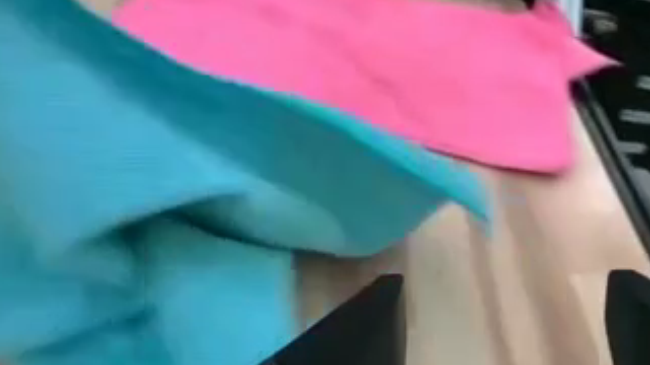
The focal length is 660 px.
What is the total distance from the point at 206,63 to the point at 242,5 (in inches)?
3.02

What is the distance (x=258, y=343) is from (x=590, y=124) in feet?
0.952

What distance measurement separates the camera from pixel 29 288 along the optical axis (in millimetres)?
237

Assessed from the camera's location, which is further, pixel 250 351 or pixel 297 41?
pixel 297 41

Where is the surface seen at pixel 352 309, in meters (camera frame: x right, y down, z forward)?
(0.004, 0.017, 0.090)

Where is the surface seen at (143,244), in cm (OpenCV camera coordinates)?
(-6.6, 2.3, 26.1)

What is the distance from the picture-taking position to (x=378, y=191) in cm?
25.3

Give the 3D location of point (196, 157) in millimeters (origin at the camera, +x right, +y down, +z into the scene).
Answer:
(-42, -9, 232)

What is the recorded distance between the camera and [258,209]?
251 millimetres

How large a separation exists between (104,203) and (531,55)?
0.349 metres

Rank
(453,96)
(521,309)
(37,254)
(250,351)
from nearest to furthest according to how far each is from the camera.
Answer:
(37,254), (250,351), (521,309), (453,96)

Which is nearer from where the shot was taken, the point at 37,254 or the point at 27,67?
the point at 27,67

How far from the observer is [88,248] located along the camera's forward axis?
0.229 metres

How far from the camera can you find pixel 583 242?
34.4 cm

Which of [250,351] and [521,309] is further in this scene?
[521,309]

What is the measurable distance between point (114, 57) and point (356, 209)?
10.1 cm

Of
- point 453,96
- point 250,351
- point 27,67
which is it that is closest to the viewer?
point 27,67

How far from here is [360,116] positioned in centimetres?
39.8

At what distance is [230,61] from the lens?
42.0cm

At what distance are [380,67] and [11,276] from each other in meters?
0.268

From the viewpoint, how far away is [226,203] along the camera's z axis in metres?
0.248

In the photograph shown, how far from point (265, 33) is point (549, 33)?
21.2cm

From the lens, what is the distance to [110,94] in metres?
0.219
